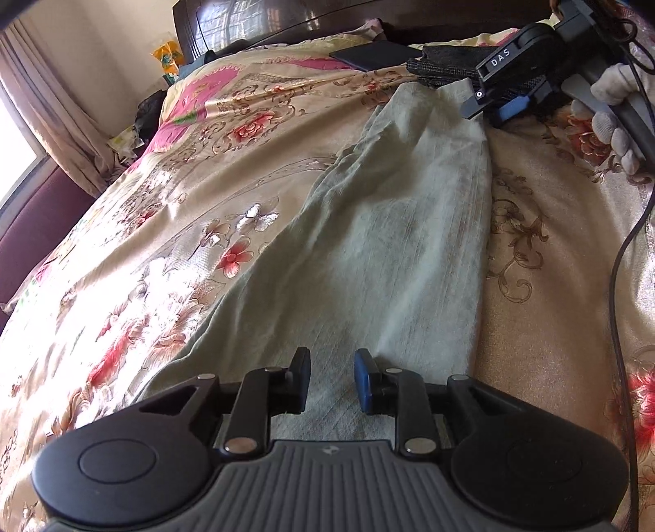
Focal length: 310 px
**Find a floral bedspread and give the pixel.**
[163, 245]

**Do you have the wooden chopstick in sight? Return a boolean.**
False

